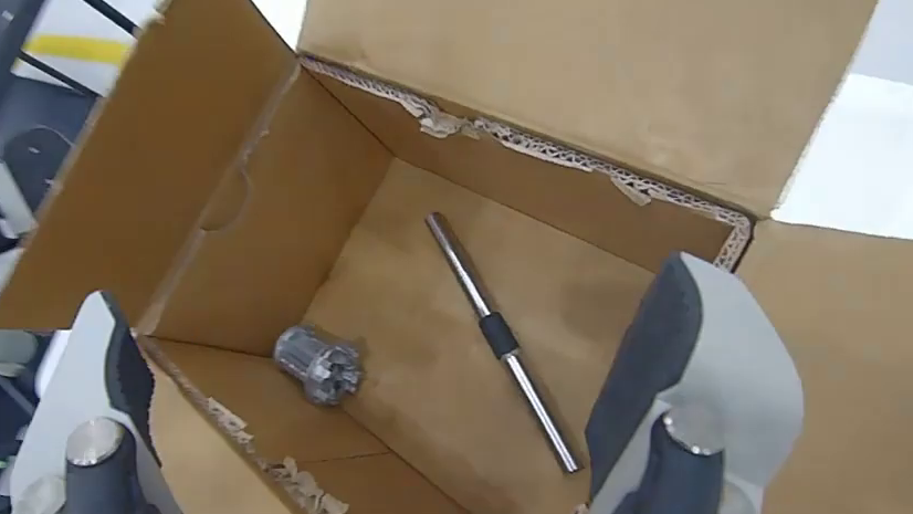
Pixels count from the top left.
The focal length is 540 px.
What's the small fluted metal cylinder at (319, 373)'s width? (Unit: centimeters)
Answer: Maybe 4.4cm.
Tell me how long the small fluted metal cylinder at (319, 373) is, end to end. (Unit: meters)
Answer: Estimated 0.074m.
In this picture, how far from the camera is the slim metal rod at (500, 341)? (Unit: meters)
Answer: Looks like 0.391m.
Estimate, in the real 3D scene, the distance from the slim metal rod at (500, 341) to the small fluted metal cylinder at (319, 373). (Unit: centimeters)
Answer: I'd say 13.5cm.
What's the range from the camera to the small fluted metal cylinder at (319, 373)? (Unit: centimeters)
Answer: 40.0cm, roughly.
